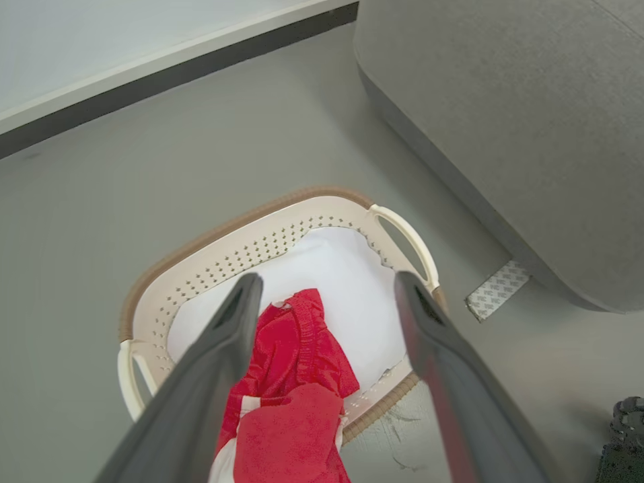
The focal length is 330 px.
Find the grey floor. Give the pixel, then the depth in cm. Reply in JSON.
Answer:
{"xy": [24, 282], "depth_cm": 46.5}

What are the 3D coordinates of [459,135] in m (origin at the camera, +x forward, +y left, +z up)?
(0.438, -0.181, 0.140)

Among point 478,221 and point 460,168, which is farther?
point 478,221

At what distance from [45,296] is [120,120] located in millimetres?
333

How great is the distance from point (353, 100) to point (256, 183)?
26.8cm

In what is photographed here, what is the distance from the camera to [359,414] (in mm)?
293

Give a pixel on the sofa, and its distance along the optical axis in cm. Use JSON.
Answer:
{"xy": [564, 133], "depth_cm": 32.8}

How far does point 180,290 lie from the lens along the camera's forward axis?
374 mm

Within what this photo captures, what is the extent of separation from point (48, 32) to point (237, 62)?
1.031 feet

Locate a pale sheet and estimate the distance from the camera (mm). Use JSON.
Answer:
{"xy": [355, 296], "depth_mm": 422}

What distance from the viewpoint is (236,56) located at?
25.99 inches

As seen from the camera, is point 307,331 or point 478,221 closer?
point 307,331

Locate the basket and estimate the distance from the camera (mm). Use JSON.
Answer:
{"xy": [246, 258], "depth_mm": 418}

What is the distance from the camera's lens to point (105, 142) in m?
0.576

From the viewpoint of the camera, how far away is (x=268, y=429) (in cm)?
26.5

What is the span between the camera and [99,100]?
56.7 cm

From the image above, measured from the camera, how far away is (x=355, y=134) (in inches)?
24.62

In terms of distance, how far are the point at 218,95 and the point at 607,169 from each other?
0.617m

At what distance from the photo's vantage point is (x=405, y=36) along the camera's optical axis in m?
0.433

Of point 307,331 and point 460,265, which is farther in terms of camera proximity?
point 460,265

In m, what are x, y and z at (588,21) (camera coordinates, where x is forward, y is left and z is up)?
(0.289, -0.239, 0.198)
